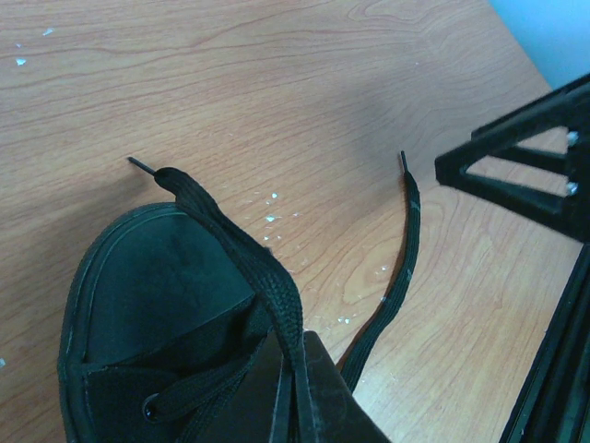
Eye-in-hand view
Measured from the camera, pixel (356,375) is 193 mm away.
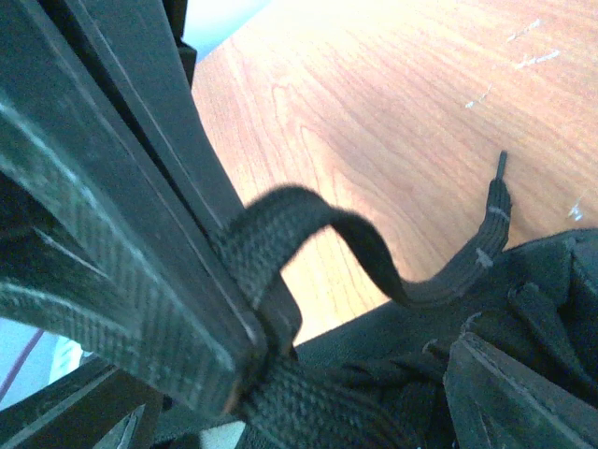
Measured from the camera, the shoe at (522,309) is 109 mm away.
